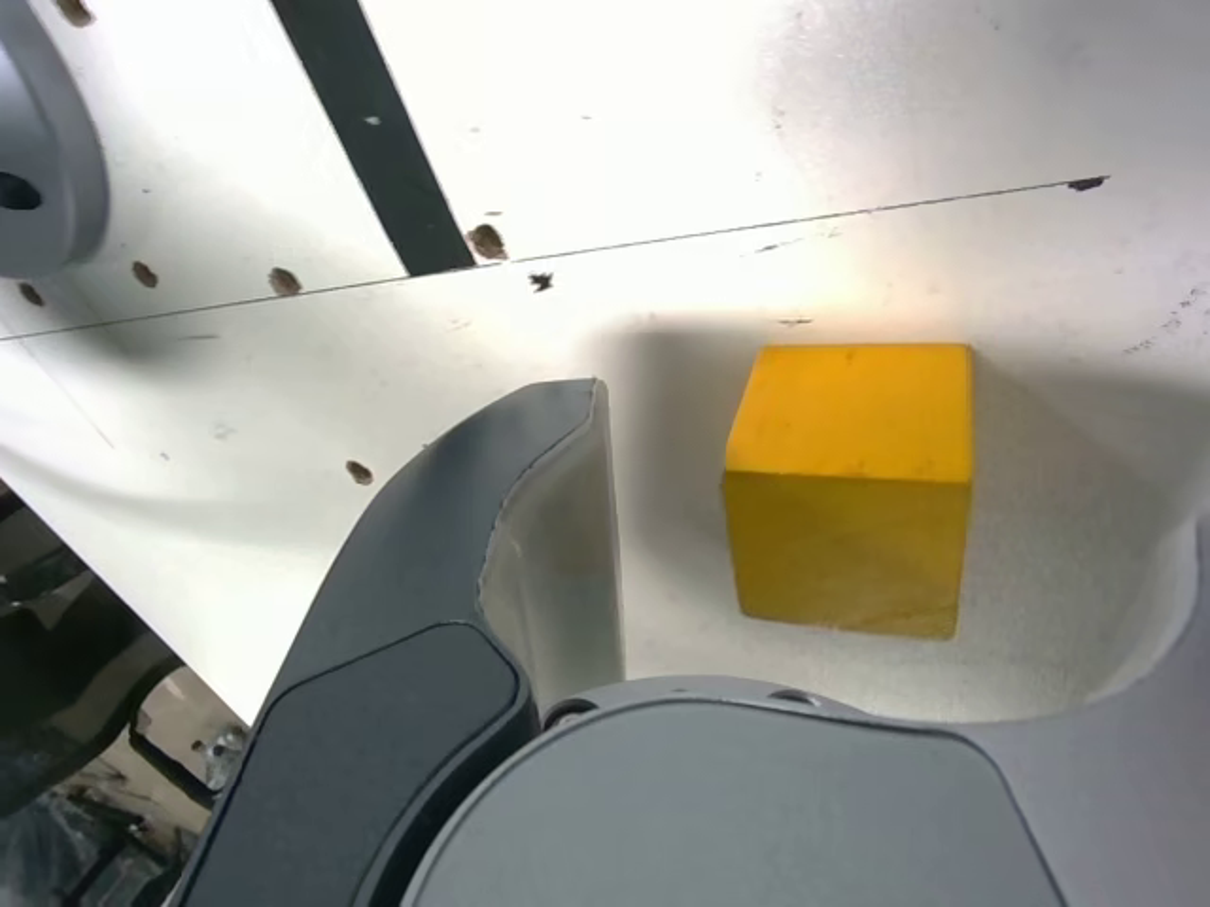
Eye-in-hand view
[request] Would the yellow cube make it through a 0.9 inches-wide passage? Yes or no?
[reply] No.
[request] The yellow cube — real length in inches? Number only.
[reply] 2
[request] Guess how far the yellow cube is from the lens. Report lengths in inches. Number only.
[reply] 5
